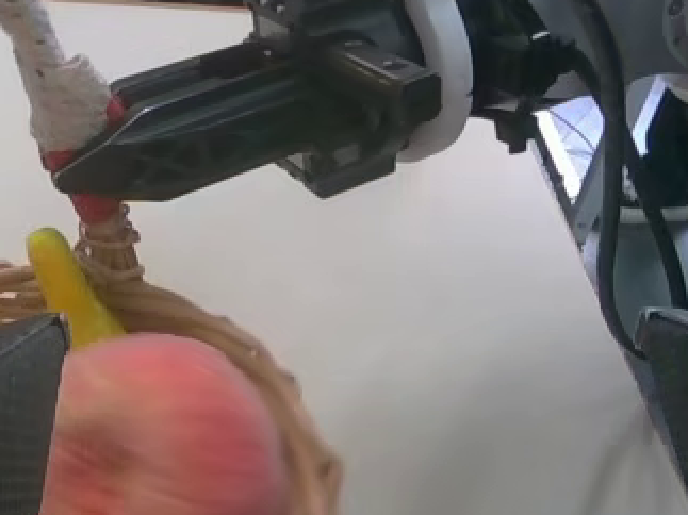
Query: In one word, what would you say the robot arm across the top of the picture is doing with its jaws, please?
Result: Gripping
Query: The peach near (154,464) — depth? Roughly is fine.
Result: 174 millimeters
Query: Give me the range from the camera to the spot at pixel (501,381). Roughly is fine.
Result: 385 millimeters
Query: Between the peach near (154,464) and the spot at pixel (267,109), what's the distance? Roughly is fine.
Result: 95 millimeters
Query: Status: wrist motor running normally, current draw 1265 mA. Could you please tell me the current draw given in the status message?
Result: The reported current draw is 1265 mA.
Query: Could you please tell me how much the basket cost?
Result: I'm sorry, but I can't tell the basket's price from the photo.
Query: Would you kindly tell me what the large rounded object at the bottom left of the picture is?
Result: A pinkish-red, peach-like fruit
